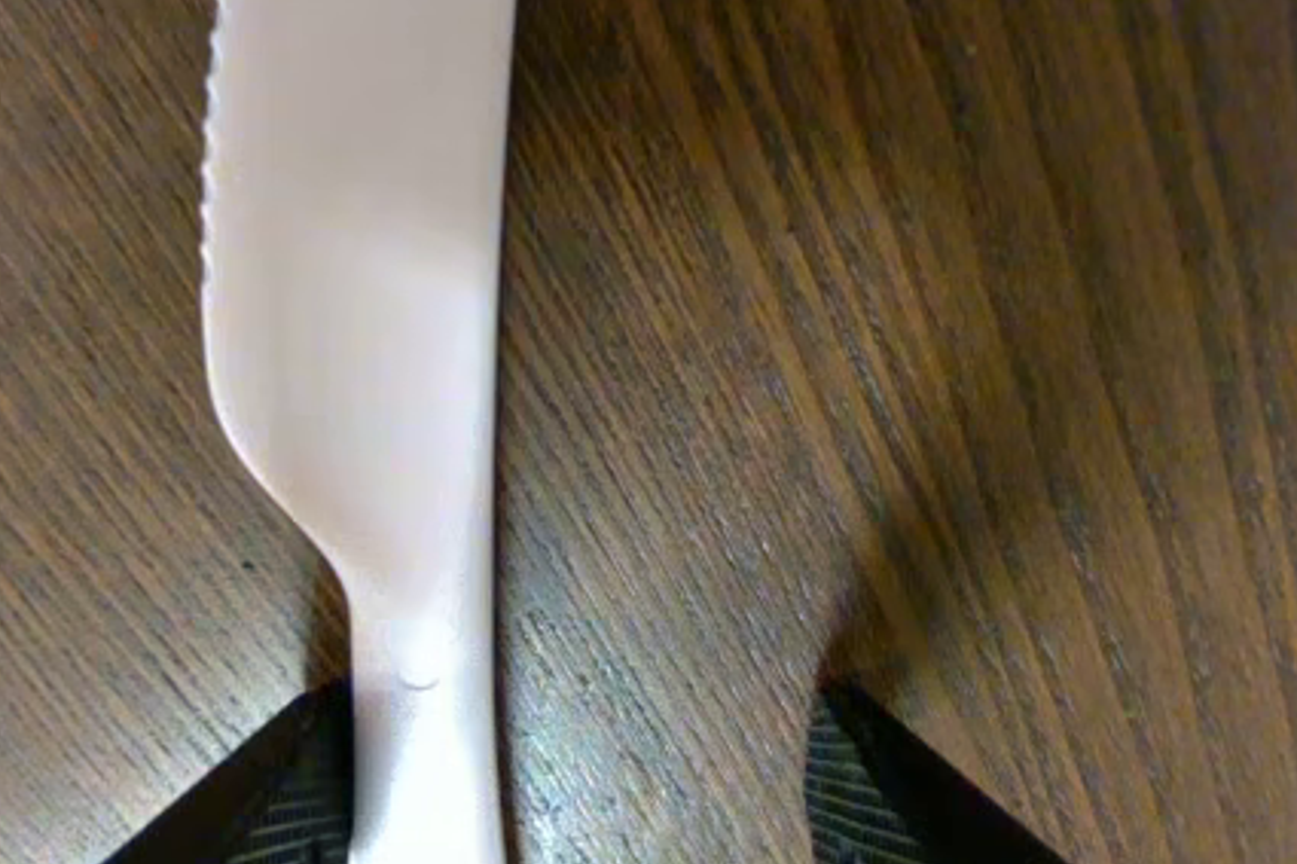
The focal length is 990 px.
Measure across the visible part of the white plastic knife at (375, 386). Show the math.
Real size: about 2.3 cm
Edge pixels: (210, 384), (491, 388)
Size in pixels = sqrt((491 - 210)^2 + (388 - 384)^2) = 281 px
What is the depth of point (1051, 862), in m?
0.06
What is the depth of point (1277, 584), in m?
0.09
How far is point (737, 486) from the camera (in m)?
0.09
